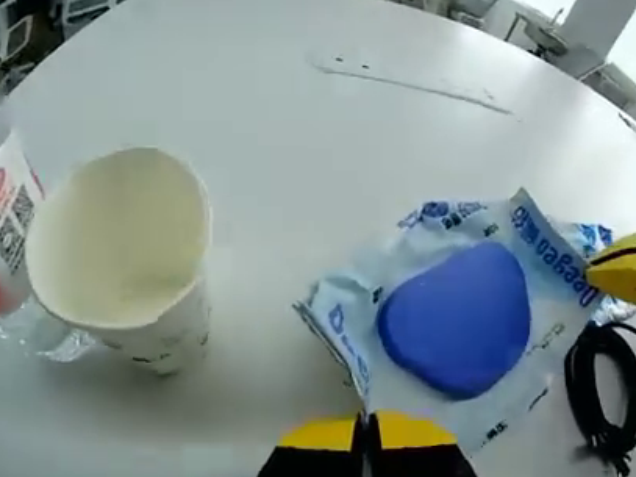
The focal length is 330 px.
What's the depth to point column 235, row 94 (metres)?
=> 0.283 metres.
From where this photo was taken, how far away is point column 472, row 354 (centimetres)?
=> 14.3 centimetres.
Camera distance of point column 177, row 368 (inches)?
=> 5.1 inches.
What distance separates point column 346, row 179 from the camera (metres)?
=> 0.233 metres.
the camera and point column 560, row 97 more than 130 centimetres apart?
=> No.
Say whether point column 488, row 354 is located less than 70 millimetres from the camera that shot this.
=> No.
